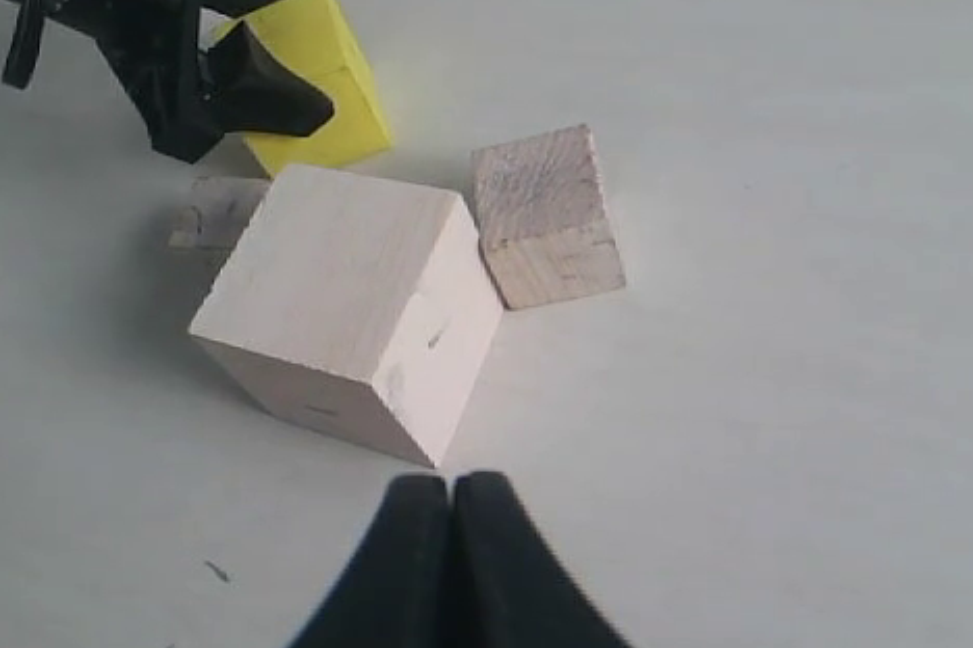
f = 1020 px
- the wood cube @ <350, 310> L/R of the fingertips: left
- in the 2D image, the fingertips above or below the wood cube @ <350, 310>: below
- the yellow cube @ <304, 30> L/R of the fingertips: left
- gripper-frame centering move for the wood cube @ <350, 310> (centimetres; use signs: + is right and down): -2.9, 6.7
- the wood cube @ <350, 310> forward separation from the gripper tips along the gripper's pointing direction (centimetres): 23.0
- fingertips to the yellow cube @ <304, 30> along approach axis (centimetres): 37.4
